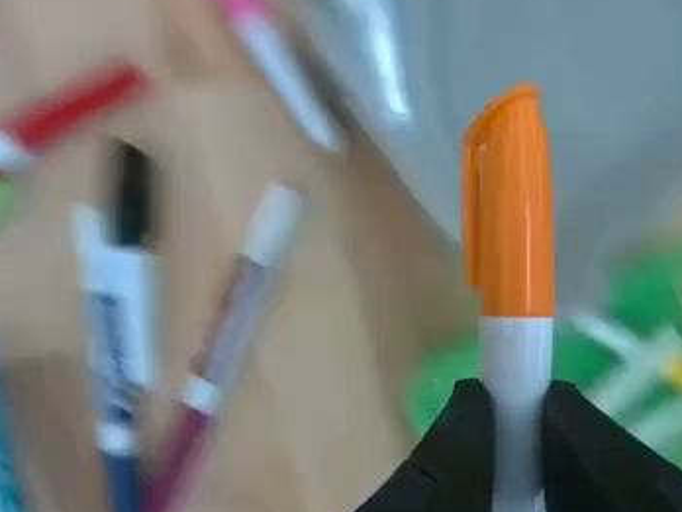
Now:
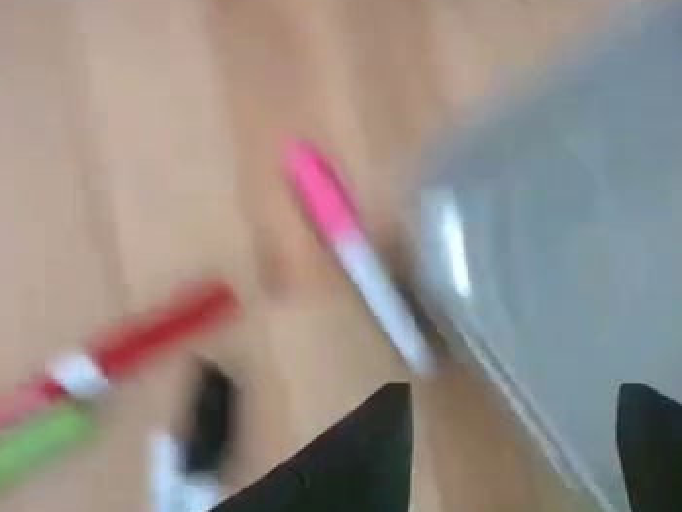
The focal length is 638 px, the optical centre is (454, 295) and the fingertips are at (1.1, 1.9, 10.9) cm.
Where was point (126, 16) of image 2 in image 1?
out of view
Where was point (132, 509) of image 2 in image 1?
[64, 272]
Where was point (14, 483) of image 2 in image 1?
out of view
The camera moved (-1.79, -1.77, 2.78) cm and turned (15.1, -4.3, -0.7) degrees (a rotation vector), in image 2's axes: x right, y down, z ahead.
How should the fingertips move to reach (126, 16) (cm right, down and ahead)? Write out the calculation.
In image 1: out of view, so can't triangulate
Depth ≈ 21.9 cm
Right of the camera ≈ -11.4 cm
Down from the camera ≈ -9.7 cm
From the fingertips = (right, down, depth) − fingertips = (-11.4, -9.7, 21.9) − (1.1, 1.9, 10.9) = (-12.5, -11.6, 11.0) cm
Between the fingers? no
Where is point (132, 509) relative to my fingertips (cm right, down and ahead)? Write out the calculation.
In image 1: (64, 272)
Lens distortion: small
Corrected for the turn = (64, 272) rotated by (-15.1, 4.3, 0.7) degrees = (118, 436)
Shift in y = 436 − 509 = -73 px
Pixels from centre = 436 − 295 = 141 px
Depth = (focal length × move down − pixels from centre × move ahead) / shift = (638 × (-1.77) − 141 × 2.78) / (-73) = (-1129.26 − 391.98) / (-73) = -1521.24 / (-73) = 20.8 cm
Right of the camera = (x − centre x) × depth / focal length = (132 − 454) × 20.8 / 638 = -10.5 cm
Down from the camera = (y − centre y) × depth / focal length = (509 − 295) × 20.8 / 638 = 7.0 cm
From the fingertips = (right, down, depth) − fingertips = (-10.5, 7.0, 20.8) − (1.1, 1.9, 10.9) = (-11.6, 5.1, 9.9) cm
Between the fingers? no
